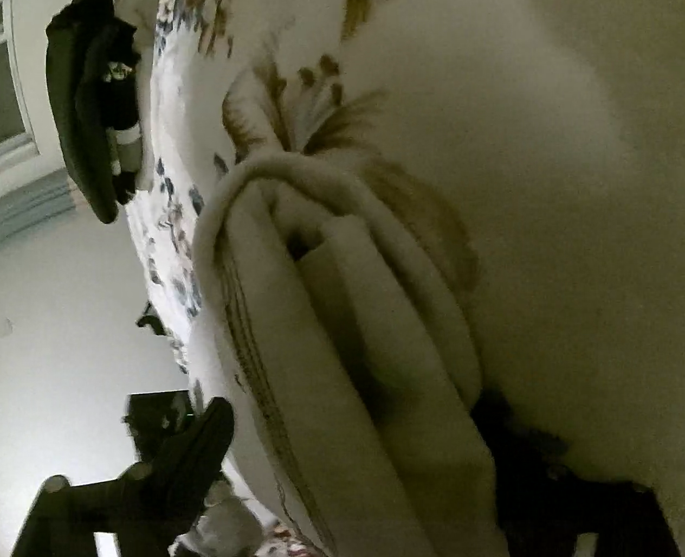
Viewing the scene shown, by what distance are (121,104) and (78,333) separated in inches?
72.38

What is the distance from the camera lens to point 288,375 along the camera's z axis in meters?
0.071

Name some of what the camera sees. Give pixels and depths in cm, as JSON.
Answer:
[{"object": "garment", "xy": [348, 324], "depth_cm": 8.0}, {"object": "blanket", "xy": [592, 134], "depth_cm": 4.8}]

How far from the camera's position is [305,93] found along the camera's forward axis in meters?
0.108

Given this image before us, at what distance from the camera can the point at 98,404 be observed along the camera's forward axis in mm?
1348

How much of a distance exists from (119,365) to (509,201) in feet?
6.566

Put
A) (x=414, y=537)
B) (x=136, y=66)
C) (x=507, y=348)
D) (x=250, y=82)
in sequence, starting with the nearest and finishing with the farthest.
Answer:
(x=414, y=537)
(x=507, y=348)
(x=250, y=82)
(x=136, y=66)

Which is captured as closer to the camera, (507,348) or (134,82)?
(507,348)

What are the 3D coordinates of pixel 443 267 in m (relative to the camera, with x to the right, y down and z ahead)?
(0.027, -0.003, 0.087)

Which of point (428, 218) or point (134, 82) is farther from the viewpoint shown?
point (134, 82)

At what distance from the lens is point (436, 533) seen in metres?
0.064

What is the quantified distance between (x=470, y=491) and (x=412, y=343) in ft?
0.137

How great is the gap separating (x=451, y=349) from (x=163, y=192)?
1.081 feet

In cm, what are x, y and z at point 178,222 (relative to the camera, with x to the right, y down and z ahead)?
(-14.7, -5.3, 27.3)

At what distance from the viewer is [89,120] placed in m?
0.234

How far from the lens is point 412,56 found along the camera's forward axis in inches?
2.92

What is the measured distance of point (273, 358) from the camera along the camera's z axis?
73 millimetres

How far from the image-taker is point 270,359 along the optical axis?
73 millimetres
